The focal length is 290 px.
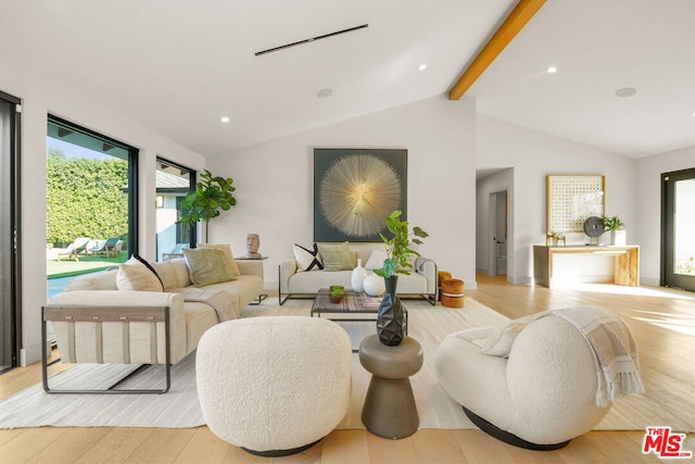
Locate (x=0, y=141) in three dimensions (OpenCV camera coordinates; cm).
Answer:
(-258, -67, 218)

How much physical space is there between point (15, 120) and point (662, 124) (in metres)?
8.03

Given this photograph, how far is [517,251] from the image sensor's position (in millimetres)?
5879

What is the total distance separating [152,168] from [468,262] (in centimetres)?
506

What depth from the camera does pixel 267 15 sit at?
2.44 m

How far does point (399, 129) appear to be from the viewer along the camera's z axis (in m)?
5.22

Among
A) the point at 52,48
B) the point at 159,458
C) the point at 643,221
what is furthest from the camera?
the point at 643,221

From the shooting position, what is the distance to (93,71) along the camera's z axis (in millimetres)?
2461

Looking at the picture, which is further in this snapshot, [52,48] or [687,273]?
[687,273]

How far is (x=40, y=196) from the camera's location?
2354 mm

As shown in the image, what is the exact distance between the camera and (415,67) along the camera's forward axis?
4102mm

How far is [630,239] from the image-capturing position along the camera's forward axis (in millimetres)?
5898

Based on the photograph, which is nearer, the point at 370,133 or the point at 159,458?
the point at 159,458

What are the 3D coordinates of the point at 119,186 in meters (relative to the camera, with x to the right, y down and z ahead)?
(-2.68, -0.54, 3.44)

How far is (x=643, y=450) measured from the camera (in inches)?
56.0

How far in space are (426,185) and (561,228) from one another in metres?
3.04

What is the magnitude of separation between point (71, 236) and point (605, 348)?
13.2 ft

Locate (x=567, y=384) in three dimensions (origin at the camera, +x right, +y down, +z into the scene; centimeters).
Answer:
(92, 64, 123)

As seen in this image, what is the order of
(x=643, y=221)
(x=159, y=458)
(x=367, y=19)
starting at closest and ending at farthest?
(x=159, y=458), (x=367, y=19), (x=643, y=221)

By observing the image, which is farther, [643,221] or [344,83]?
[643,221]

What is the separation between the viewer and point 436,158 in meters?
5.21

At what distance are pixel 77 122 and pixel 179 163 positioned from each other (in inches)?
69.9

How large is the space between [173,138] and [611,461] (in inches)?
206
